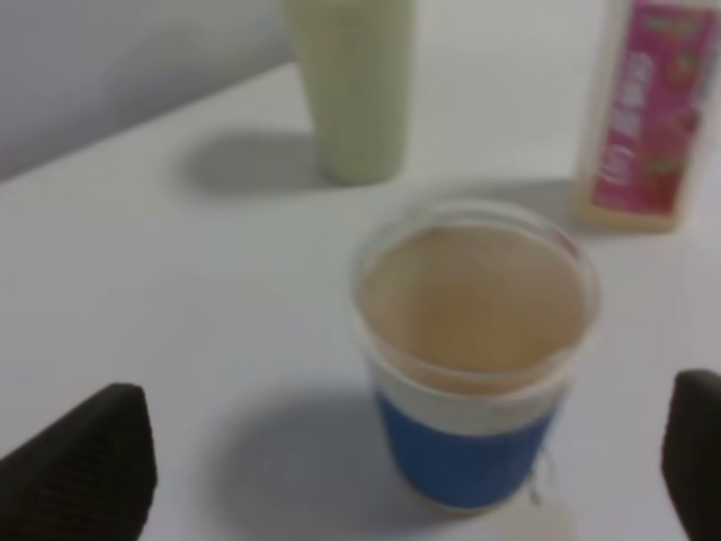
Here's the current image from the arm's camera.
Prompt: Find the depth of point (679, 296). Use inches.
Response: 11.8

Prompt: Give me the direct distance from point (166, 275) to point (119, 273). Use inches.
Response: 0.9

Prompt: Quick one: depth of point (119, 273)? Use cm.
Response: 31.8

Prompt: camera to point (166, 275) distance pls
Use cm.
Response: 31.6

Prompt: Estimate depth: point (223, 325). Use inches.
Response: 11.4

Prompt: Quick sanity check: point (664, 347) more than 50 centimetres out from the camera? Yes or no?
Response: No.

